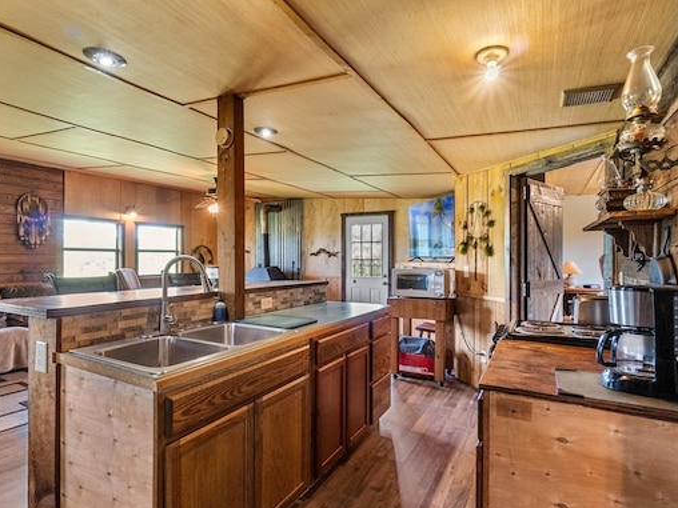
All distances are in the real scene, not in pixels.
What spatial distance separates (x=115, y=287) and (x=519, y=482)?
16.4 feet

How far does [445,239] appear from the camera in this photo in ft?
20.0

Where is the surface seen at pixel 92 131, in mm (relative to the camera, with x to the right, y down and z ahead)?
(-2014, -1002, 3273)

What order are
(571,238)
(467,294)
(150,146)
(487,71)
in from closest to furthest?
1. (487,71)
2. (150,146)
3. (467,294)
4. (571,238)

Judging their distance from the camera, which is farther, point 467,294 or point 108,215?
point 108,215

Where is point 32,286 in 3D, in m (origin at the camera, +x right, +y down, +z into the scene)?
(-3.67, 0.38, 4.77)

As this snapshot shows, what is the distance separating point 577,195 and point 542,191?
147 inches

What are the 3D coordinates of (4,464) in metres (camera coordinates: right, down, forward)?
(-2.11, 1.33, 2.50)

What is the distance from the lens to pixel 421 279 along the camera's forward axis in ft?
15.2

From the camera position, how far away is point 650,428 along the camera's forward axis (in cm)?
133

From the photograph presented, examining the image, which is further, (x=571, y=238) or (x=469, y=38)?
(x=571, y=238)

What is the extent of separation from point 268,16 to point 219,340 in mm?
1662

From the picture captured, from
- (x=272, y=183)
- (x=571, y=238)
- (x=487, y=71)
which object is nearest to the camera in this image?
(x=487, y=71)

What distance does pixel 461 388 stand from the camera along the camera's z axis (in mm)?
4314

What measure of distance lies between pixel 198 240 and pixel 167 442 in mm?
6050

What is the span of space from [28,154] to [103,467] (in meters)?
4.11

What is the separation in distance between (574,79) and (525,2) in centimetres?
84

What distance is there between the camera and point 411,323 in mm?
6010

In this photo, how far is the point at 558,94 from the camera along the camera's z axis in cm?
234

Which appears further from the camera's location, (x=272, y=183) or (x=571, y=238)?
(x=571, y=238)

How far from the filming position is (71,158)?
441 cm

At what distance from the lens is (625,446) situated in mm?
1355

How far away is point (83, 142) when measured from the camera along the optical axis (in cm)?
364
